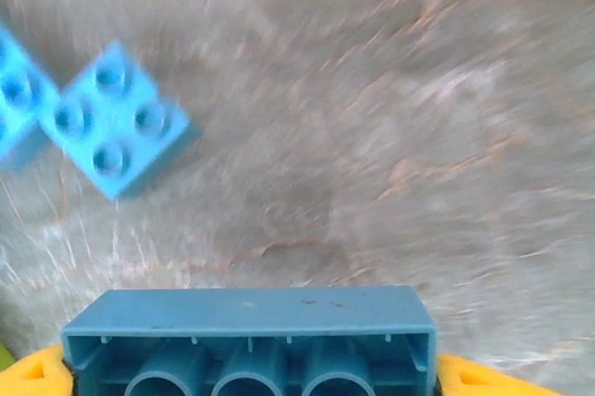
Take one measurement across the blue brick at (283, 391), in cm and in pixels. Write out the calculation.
Physical size ≈ 5.5 cm
Opposite edges: (76, 391), (432, 391)
Apparent size = 432 - 76 = 356 px
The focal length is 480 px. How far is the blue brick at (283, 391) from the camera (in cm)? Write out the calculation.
Depth = focal length * physical size / apparent size = 480 * 5.5 / 356 = 7.4 cm
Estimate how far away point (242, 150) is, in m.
0.153
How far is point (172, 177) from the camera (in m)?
0.154
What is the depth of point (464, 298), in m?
0.151
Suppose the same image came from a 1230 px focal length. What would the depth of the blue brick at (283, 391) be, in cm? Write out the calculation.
Depth = focal length * physical size / apparent size = 1230 * 5.5 / 356 = 19.0 cm
